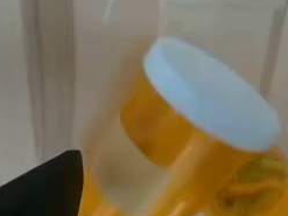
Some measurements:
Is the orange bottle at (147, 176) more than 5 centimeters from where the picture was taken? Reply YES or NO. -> YES.
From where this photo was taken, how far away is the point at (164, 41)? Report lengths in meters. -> 0.121 meters.
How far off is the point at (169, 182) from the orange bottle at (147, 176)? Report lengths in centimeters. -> 0.6 centimeters.
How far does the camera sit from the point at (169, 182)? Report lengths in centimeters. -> 10.4 centimeters.
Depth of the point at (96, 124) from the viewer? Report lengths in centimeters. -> 13.8 centimeters.
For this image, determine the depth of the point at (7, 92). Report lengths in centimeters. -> 13.1 centimeters.
